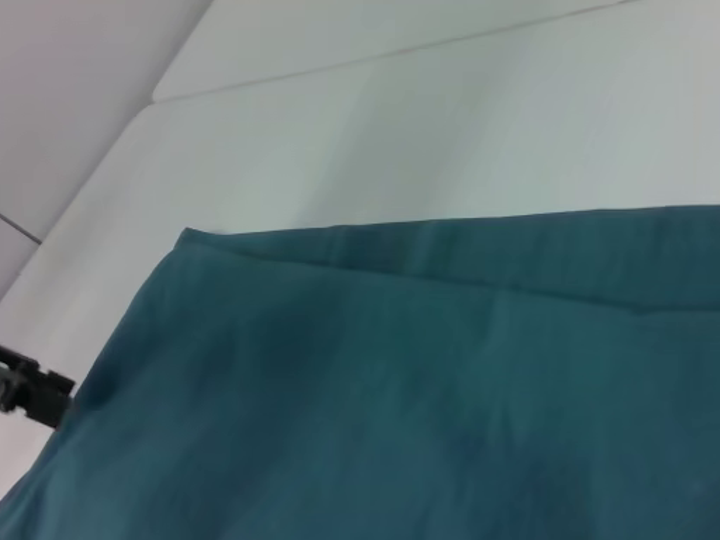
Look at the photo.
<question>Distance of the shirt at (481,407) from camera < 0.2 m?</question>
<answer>no</answer>
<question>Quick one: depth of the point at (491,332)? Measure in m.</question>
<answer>0.371 m</answer>
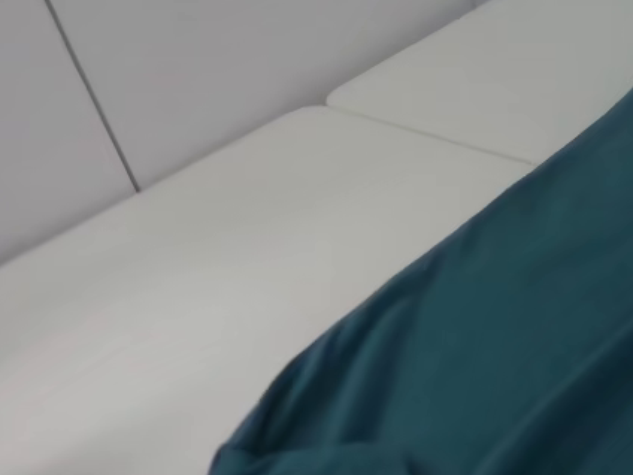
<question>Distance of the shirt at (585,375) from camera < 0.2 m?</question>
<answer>no</answer>
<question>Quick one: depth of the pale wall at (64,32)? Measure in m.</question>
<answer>0.710 m</answer>
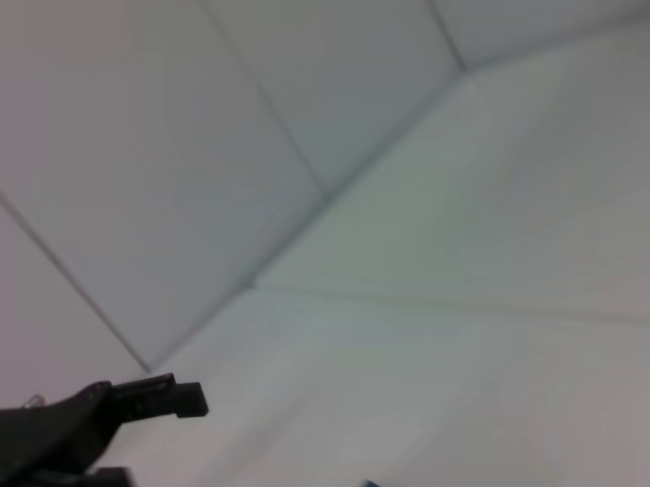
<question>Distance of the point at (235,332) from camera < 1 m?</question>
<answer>yes</answer>
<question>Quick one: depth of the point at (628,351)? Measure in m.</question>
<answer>0.428 m</answer>
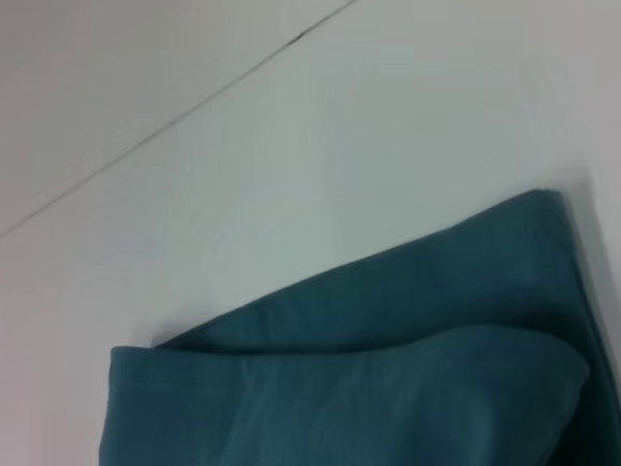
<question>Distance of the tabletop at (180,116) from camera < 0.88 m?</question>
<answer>yes</answer>
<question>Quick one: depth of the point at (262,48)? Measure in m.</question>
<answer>0.384 m</answer>
